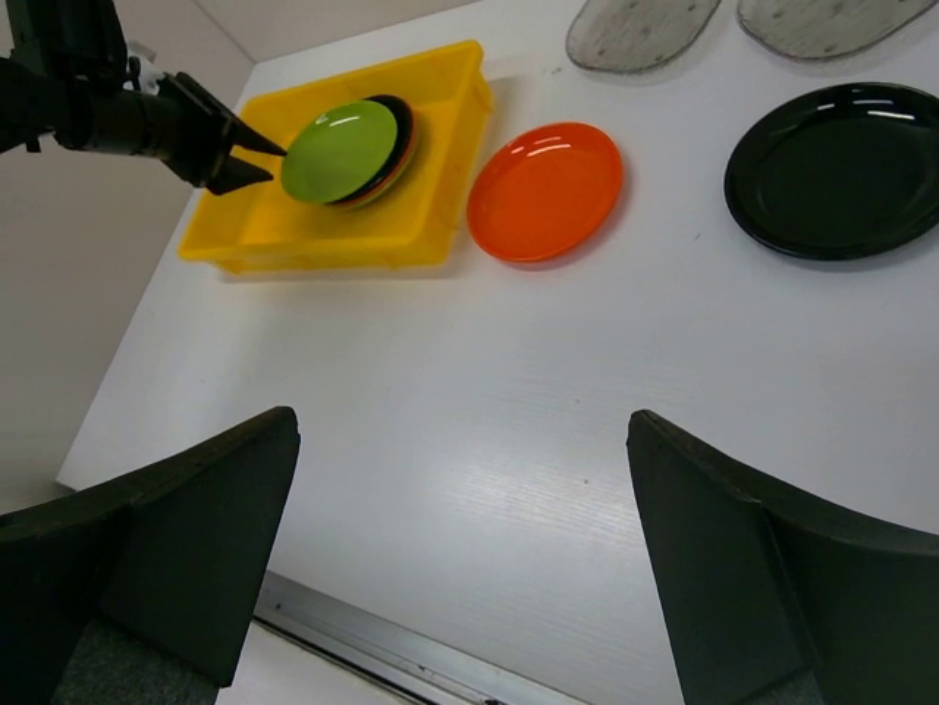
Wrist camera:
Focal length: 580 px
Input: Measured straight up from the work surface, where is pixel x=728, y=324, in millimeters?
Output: Measured up from the work surface, pixel x=728, y=324 is at 0 millimetres.
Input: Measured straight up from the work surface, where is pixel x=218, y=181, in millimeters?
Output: Relative to the work surface, the height of pixel x=218, y=181 is 132 millimetres.
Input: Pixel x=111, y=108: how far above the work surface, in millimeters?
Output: Pixel x=111, y=108 is 245 millimetres above the work surface.
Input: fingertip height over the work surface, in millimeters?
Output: The fingertips are 282 millimetres off the work surface.
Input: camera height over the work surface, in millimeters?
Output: The camera is 407 millimetres above the work surface.
